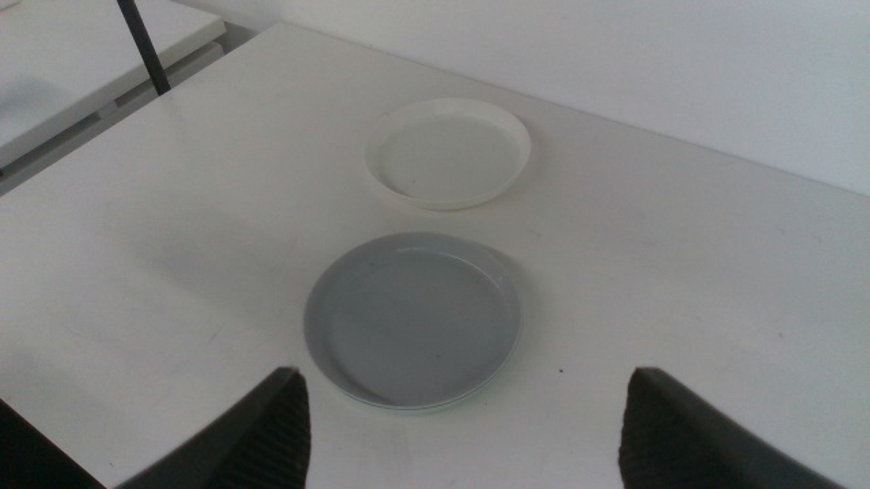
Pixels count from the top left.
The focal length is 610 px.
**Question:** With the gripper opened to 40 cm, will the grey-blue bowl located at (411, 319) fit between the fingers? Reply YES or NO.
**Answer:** YES.

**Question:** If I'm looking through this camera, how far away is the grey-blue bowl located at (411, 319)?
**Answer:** 53.7 cm, roughly.

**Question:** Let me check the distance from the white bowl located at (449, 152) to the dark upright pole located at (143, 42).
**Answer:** 40.9 cm or so.

